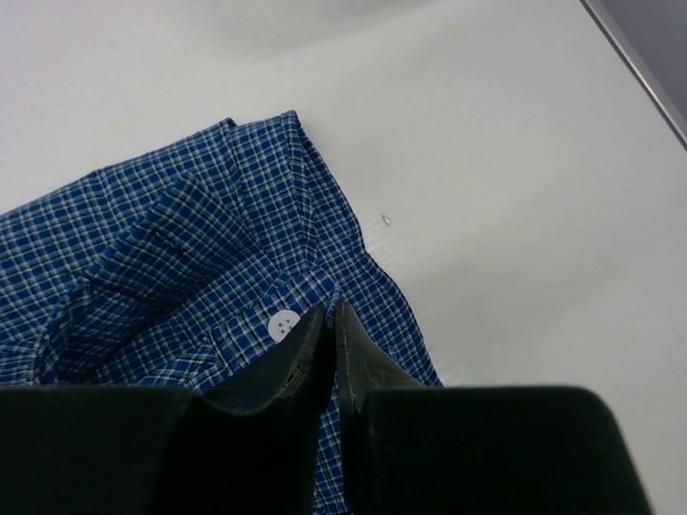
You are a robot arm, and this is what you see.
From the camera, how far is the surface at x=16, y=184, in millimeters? That's 206mm.
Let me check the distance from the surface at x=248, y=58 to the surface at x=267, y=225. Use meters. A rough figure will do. Best guess: 0.10m.
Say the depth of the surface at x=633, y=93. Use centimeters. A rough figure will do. It's roughly 27cm from the lens.
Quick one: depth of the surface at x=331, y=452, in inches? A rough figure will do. The camera is 7in from the surface at x=331, y=452.
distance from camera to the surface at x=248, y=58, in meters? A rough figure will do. Roughly 0.24m.
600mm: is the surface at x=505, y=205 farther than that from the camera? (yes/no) No
